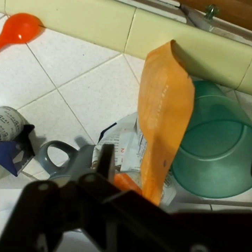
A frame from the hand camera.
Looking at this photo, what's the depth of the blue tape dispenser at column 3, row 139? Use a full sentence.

The blue tape dispenser at column 3, row 139 has a depth from the camera of 361 mm.

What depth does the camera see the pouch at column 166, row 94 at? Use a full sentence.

Seen from the camera, the pouch at column 166, row 94 lies at a depth of 191 mm.

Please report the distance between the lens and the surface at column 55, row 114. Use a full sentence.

The range from the camera to the surface at column 55, row 114 is 387 mm.

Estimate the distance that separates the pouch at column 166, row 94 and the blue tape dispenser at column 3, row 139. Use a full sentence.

The vector from the pouch at column 166, row 94 to the blue tape dispenser at column 3, row 139 has a length of 266 mm.

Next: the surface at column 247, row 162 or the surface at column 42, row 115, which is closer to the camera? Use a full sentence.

Of the surface at column 247, row 162 and the surface at column 42, row 115, the one in front from the camera's view is the surface at column 247, row 162.

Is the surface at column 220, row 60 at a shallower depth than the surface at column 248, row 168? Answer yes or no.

no

